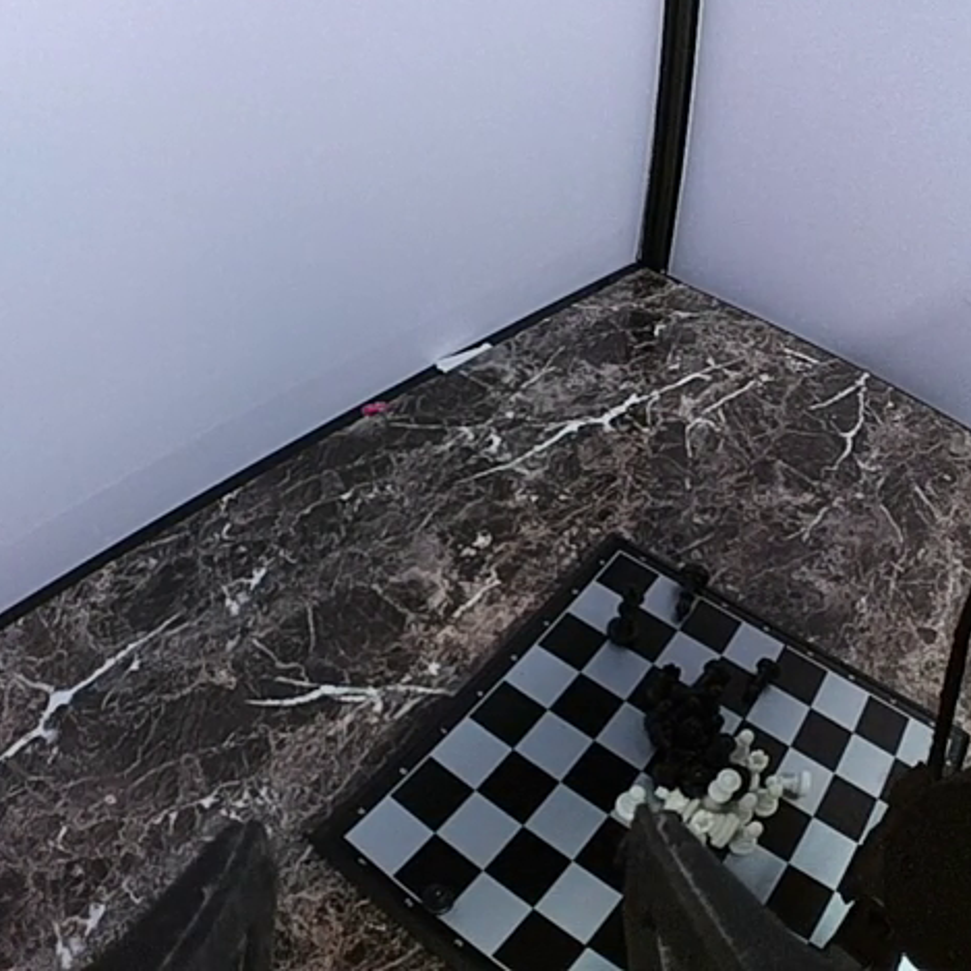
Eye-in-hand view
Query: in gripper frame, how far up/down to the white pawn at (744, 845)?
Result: Down: 0.210 meters.
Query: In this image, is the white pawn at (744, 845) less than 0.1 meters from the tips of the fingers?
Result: No.
